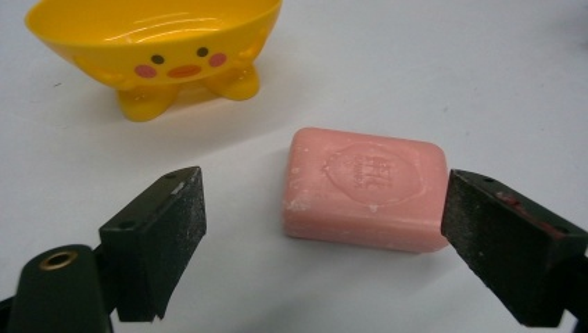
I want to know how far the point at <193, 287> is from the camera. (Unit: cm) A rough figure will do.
The point at <193, 287> sits about 13 cm away.
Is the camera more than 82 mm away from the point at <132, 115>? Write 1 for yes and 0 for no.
1
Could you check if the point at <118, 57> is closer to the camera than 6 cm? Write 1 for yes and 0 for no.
0
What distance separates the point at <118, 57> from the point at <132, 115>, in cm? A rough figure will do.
5 cm or so.
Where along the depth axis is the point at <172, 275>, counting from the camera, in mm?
Approximately 74 mm.
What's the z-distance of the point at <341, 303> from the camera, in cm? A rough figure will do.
It's 13 cm away.
